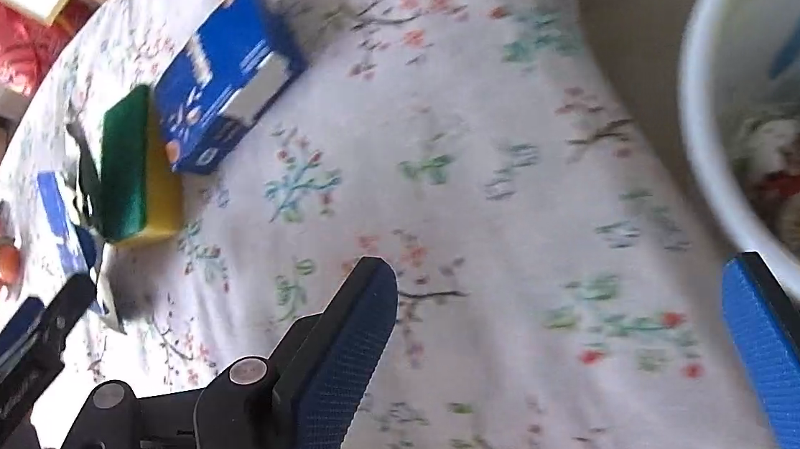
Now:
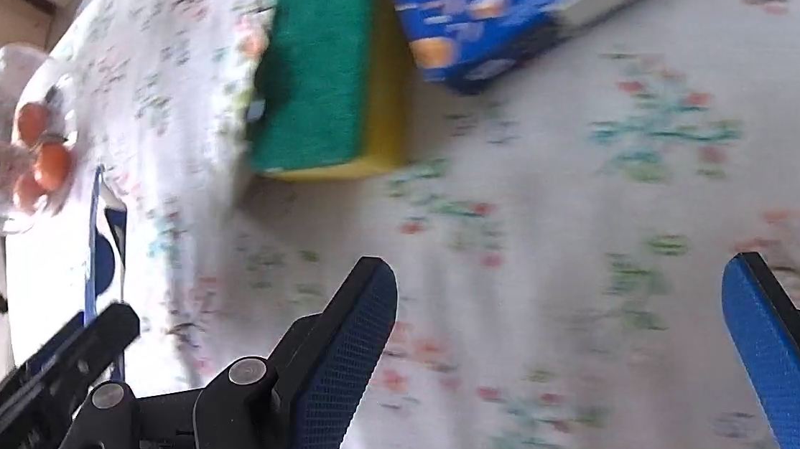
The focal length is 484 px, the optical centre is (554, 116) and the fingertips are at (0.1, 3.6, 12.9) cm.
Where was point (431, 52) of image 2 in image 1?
[171, 151]
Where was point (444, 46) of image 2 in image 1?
[175, 146]
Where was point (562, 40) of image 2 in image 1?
[250, 127]
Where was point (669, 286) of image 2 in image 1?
[307, 297]
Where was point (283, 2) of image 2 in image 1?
[106, 127]
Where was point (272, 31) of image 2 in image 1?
[102, 148]
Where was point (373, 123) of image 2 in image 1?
[150, 203]
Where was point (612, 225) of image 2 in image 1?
[277, 256]
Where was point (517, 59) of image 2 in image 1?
[220, 146]
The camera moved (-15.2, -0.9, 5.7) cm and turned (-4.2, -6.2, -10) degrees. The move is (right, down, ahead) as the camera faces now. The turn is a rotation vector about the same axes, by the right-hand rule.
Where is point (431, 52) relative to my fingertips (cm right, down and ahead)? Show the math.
Same point in image 1: (171, 151)
Lens distortion: too large to triangulate
Depth by eye ≈ 17.6 cm
Right of the camera = (x - centre x) * depth / focal length = (431 - 554) * 17.6 / 484 = -4.5 cm
Down from the camera = (y - centre y) * depth / focal length = (52 - 116) * 17.6 / 484 = -2.3 cm
Offset = (right, down, depth) - fingertips = (-4.5, -2.3, 17.6) - (0.1, 3.6, 12.9) = (-4.6, -5.9, 4.7) cm
Between the fingers? no
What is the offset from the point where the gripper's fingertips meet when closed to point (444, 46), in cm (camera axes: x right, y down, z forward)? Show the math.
Same point in image 1: (175, 146)
Lens distortion: too large to triangulate
Depth by eye ≈ 17.5 cm
Right of the camera = (x - centre x) * depth / focal length = (444 - 554) * 17.5 / 484 = -4.0 cm
Down from the camera = (y - centre y) * depth / focal length = (46 - 116) * 17.5 / 484 = -2.5 cm
Offset = (right, down, depth) - fingertips = (-4.0, -2.5, 17.5) - (0.1, 3.6, 12.9) = (-4.1, -6.1, 4.6) cm
Between the fingers? no
